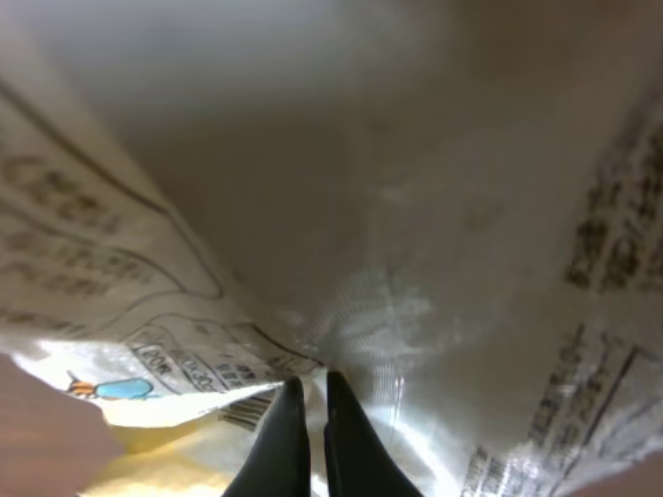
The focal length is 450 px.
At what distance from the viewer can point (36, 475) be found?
7.09 inches

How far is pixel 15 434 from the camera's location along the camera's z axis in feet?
0.525

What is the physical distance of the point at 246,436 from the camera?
0.124m

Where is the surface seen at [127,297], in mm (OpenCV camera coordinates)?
(-54, 13, 116)

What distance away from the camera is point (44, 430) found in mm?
156

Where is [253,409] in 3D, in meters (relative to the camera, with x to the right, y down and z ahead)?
(-0.022, 0.044, 0.122)

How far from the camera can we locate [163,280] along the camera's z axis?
0.371ft

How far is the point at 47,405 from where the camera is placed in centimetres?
14.6

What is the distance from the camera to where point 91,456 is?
16.5 centimetres

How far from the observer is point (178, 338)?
12.0cm

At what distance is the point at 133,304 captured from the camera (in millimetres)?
117

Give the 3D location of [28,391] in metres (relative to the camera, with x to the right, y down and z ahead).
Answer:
(-0.102, 0.048, 0.143)
